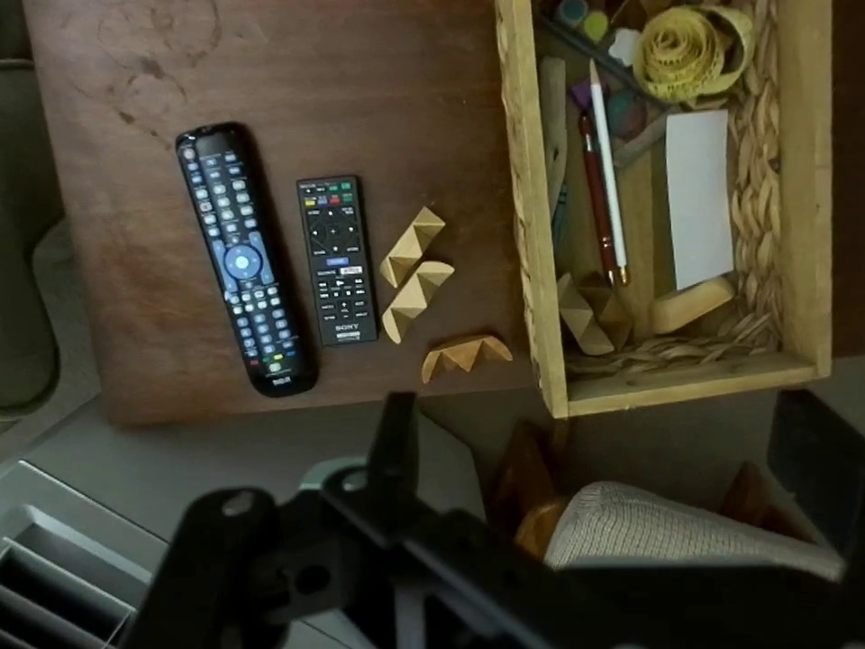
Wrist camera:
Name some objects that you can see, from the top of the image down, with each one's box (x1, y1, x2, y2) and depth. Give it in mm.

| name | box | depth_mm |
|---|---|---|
| wooden tray | [496, 0, 833, 418] | 418 |
| yellow measuring tape | [633, 6, 754, 103] | 463 |
| white paper | [666, 110, 733, 290] | 488 |
| red pen | [578, 111, 618, 286] | 504 |
| black remote control | [176, 123, 317, 397] | 485 |
| black remote control | [297, 176, 378, 345] | 501 |
| wooden puzzle piece | [379, 207, 445, 288] | 510 |
| wooden puzzle piece | [382, 261, 454, 343] | 515 |
| wooden puzzle piece | [558, 273, 615, 356] | 515 |
| wooden puzzle piece | [578, 274, 633, 351] | 523 |
| wooden puzzle piece | [422, 335, 513, 383] | 529 |
| wooden chair | [487, 420, 569, 560] | 879 |
| wooden chair | [717, 462, 816, 544] | 1138 |

